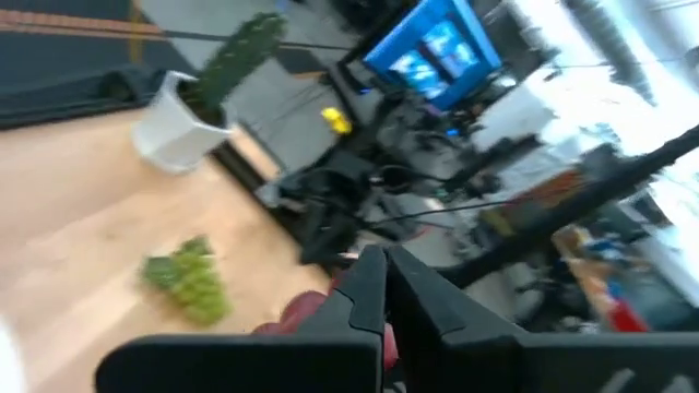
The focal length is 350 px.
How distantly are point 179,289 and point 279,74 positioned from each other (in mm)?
3683

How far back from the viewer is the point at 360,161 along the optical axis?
1.487 ft

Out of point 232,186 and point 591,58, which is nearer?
point 232,186

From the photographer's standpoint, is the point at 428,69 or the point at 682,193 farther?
the point at 682,193

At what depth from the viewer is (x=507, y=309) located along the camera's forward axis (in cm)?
427.6

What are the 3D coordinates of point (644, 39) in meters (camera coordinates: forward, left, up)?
(3.428, -2.870, 1.568)

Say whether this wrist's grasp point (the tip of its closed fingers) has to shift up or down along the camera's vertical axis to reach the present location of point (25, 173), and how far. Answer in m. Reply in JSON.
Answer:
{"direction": "up", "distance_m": 0.055}

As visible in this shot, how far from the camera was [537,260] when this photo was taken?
486.2 centimetres

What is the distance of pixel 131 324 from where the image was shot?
461mm

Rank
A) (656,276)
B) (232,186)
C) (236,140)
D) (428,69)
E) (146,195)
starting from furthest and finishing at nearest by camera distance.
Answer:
1. (656,276)
2. (428,69)
3. (236,140)
4. (232,186)
5. (146,195)

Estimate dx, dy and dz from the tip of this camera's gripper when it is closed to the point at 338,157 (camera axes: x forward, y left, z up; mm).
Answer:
(348, 28, 73)

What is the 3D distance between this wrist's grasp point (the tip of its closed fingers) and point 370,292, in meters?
0.038

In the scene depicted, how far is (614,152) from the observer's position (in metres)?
4.107

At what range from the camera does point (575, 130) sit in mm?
4303

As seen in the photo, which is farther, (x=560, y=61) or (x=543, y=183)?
(x=543, y=183)

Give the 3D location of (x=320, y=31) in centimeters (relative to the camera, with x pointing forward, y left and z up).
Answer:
(544.8, 48.9, 261.1)

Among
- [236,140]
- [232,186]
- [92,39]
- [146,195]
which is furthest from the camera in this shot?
[92,39]

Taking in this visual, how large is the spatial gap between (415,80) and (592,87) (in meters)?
3.690

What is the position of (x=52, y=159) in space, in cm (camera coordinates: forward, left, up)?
(51.5, 44.0, 5.9)

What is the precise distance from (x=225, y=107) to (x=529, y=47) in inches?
183.23

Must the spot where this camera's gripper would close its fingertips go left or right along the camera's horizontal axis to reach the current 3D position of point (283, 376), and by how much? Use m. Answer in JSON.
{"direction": "left", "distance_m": 0.017}

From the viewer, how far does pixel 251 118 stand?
2.808 m

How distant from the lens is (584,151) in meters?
4.292

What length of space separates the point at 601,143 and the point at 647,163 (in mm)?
4447

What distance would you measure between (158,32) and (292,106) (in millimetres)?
1314

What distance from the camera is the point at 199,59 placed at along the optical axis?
2764mm

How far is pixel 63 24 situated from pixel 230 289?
7.121ft
